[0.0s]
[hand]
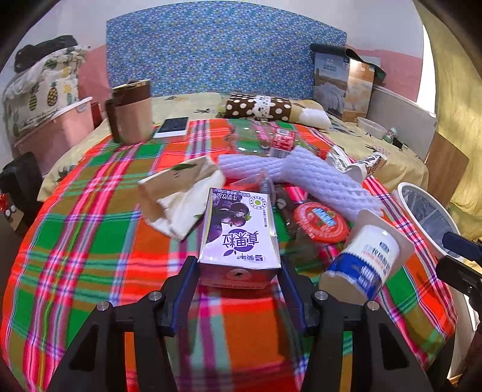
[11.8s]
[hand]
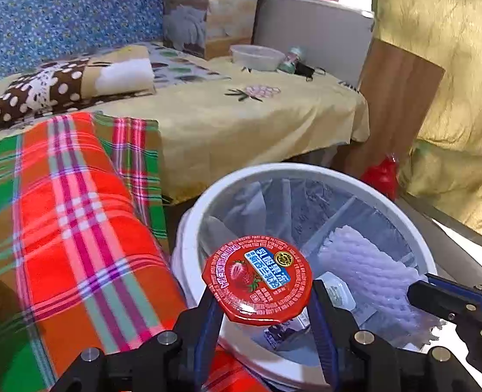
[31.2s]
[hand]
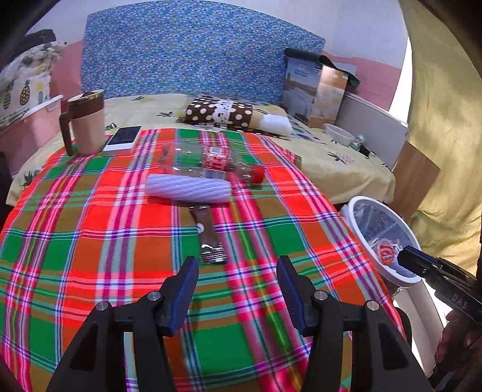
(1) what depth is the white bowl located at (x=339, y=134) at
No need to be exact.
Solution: About 993mm
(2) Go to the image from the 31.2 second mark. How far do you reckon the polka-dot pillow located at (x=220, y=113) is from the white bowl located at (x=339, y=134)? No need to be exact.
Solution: About 785mm
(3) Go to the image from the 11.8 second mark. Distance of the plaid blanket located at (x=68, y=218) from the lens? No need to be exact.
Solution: About 191mm
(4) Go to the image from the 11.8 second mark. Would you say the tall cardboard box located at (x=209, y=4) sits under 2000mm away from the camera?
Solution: Yes
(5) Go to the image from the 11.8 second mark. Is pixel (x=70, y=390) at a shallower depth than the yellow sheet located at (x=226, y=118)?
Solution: Yes
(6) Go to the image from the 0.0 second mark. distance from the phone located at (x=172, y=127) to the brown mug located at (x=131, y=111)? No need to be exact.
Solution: About 106mm
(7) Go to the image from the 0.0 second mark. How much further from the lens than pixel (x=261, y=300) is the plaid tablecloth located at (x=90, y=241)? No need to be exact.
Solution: About 23mm
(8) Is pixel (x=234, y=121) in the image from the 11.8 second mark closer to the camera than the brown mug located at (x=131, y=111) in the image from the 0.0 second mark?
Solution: No
